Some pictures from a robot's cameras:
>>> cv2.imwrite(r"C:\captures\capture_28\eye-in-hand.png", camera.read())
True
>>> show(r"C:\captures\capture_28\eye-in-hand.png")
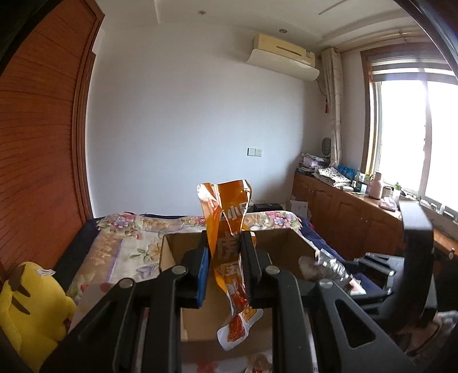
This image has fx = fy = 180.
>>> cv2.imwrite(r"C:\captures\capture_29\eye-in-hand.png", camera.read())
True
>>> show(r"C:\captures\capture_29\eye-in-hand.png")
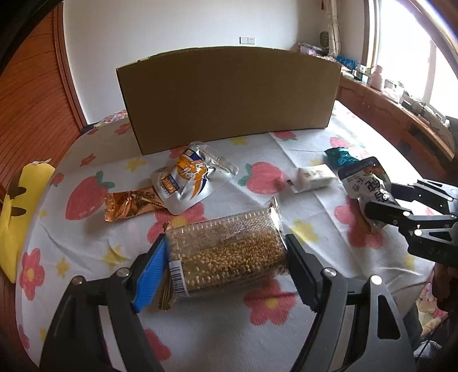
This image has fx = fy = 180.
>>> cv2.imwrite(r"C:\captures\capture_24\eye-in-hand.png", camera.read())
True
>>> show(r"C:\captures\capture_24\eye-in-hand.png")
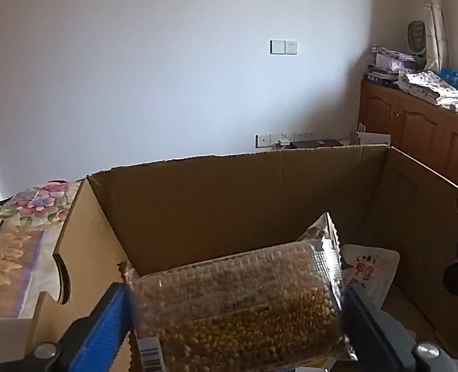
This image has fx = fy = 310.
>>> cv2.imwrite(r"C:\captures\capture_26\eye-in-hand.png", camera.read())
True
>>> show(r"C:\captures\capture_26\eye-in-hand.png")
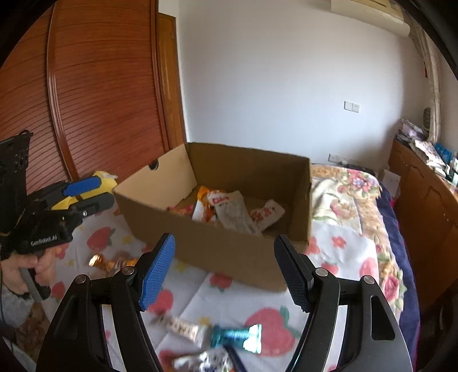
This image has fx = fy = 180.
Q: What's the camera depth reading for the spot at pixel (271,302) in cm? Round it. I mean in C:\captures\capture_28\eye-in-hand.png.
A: ~6 centimeters
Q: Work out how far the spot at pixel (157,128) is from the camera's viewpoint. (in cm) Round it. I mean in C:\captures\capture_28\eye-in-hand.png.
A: ~160 centimeters
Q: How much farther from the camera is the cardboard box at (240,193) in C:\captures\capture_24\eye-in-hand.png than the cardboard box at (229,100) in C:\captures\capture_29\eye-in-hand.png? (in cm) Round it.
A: 9 centimeters
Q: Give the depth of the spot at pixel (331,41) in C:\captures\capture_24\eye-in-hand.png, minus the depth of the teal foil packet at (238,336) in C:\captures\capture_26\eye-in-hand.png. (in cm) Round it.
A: 156 centimeters
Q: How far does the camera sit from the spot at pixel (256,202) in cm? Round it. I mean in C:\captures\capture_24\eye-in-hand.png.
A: ~28 centimeters
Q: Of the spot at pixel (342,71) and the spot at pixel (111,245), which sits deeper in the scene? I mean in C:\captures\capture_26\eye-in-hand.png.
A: the spot at pixel (342,71)
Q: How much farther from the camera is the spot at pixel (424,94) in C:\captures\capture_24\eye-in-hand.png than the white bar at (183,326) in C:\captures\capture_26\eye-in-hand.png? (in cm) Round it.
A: 118 centimeters
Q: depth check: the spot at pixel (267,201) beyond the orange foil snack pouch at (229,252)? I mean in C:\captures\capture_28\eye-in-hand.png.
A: yes
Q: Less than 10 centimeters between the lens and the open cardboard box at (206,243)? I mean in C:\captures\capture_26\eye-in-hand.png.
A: no
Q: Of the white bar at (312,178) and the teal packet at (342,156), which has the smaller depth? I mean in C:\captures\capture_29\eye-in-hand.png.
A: the white bar
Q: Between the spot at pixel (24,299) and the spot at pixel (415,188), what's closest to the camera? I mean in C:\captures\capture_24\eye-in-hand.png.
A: the spot at pixel (415,188)
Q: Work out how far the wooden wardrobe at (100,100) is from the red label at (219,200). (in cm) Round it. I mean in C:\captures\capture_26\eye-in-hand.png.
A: ~79 centimeters
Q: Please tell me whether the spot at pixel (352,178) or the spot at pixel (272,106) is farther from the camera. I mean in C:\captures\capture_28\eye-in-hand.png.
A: the spot at pixel (272,106)
